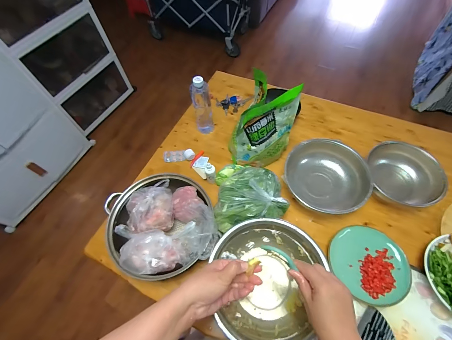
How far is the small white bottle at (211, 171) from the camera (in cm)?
73.9
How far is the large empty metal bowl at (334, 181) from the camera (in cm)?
71.0
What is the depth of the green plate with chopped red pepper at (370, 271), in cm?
60.4
